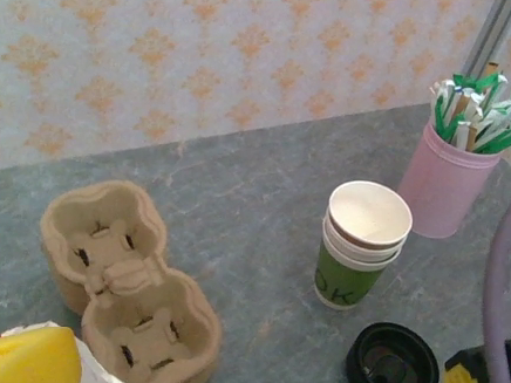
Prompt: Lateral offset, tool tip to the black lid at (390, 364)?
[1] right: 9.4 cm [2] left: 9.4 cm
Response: 1

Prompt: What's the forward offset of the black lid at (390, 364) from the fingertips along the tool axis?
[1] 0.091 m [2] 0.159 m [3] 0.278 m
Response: 3

